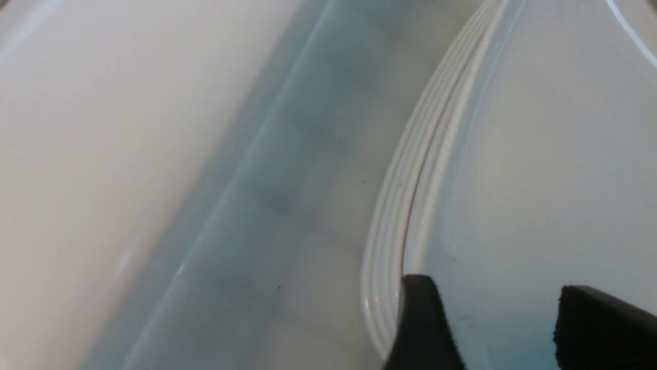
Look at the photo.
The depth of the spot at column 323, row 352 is 7.2 inches.
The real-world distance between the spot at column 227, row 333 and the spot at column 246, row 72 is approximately 4.3 inches.
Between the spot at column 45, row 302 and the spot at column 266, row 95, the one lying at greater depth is the spot at column 266, row 95.
